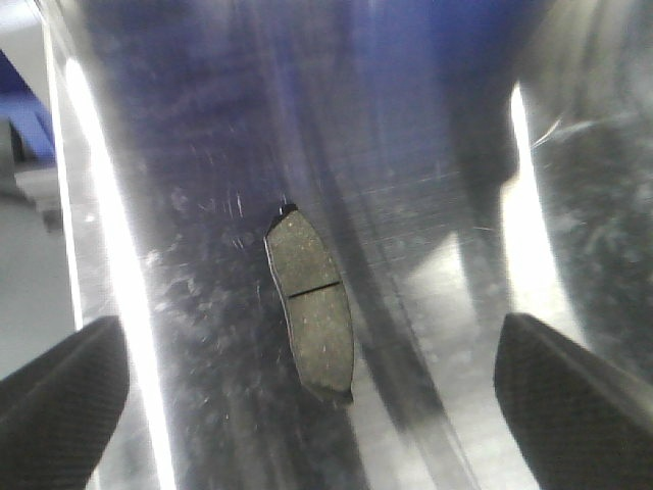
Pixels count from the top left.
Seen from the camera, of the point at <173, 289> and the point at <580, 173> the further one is the point at <580, 173>.
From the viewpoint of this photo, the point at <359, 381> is 27.3 cm away.
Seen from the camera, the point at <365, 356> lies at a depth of 27.7 cm.
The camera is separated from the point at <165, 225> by 29.6 cm.
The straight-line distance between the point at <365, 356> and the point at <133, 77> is 23.1 cm.
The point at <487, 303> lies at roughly 29.2 cm from the camera.
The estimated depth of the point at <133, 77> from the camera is 33.3 cm.
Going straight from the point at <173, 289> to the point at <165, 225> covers 3.9 cm.
